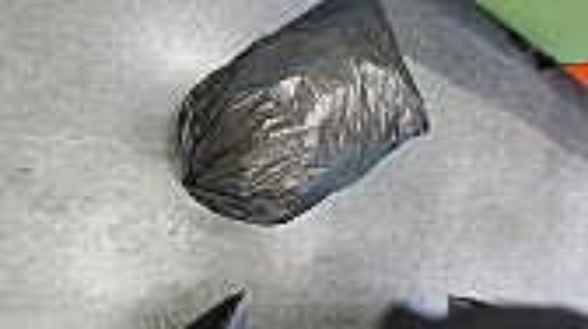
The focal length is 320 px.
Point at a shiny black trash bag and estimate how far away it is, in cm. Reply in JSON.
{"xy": [302, 117], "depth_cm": 36.8}
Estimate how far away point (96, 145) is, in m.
0.49
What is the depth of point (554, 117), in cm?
100.7
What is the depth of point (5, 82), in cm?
44.1
